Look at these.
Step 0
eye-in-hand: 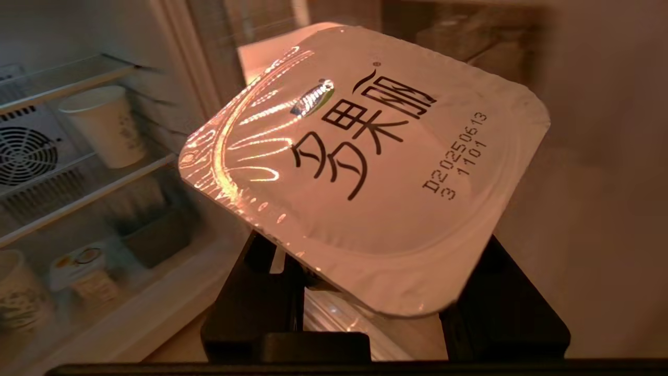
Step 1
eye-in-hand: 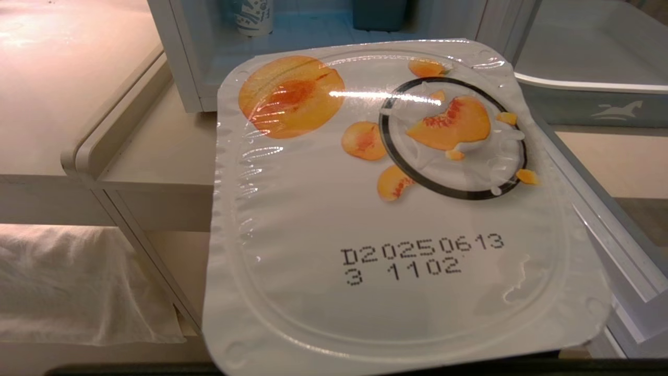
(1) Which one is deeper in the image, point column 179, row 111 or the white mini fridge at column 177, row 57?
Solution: point column 179, row 111
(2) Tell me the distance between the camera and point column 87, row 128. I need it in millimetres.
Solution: 387
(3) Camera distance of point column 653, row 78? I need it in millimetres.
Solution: 547
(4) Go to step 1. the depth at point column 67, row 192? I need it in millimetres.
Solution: 394
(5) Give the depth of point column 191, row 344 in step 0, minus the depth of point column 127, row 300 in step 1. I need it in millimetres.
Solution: -247
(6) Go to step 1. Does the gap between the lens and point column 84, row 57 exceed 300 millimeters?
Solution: Yes
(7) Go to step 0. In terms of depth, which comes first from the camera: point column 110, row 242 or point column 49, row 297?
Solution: point column 49, row 297
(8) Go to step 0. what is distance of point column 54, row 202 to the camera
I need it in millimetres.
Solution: 413
